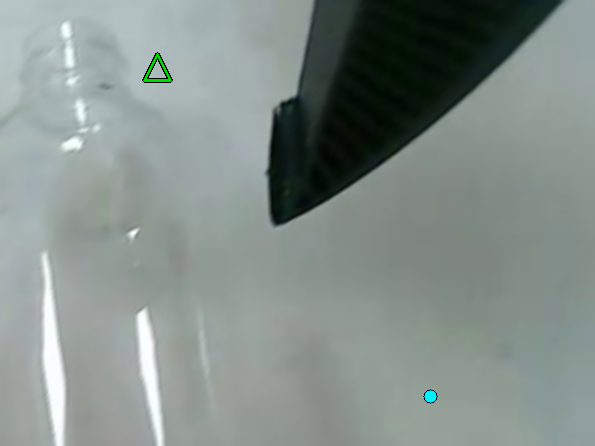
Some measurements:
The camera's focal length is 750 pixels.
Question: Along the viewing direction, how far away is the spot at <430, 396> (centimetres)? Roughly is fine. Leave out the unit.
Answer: 15

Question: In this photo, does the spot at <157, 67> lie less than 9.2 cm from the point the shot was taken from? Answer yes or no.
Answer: no

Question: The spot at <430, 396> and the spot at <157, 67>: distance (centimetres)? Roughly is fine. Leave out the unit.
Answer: 9

